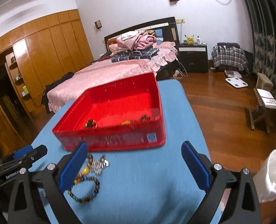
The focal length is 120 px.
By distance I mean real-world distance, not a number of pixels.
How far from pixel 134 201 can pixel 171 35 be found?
2408 millimetres

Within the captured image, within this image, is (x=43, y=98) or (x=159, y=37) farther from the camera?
(x=159, y=37)

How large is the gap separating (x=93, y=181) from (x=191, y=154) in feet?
0.586

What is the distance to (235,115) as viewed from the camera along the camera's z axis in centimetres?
81.0

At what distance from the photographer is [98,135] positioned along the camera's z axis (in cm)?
19.9

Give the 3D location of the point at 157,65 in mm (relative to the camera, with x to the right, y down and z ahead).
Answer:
(254, -590, 1398)

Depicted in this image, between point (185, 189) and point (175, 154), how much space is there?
0.226 feet

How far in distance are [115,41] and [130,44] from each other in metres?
0.655

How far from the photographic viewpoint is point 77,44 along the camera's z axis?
2.841 meters

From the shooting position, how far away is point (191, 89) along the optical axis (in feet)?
4.431

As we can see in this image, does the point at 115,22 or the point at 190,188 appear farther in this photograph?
the point at 115,22

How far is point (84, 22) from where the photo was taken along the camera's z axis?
103.01 inches

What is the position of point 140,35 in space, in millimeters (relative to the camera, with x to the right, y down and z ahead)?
(36, -904, 1174)

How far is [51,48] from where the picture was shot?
220.7cm

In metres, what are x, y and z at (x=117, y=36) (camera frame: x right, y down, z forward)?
(-0.498, -1.867, 2.447)

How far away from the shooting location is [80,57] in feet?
9.980

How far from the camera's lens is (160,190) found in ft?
0.468

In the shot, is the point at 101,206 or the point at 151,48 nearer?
the point at 101,206

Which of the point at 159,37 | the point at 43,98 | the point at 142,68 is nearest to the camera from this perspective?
the point at 142,68

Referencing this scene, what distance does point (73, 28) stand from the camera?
8.306ft

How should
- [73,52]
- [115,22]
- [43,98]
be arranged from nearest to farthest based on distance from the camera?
[43,98] → [115,22] → [73,52]

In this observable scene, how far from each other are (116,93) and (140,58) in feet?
3.481

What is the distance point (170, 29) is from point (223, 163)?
2.243 metres
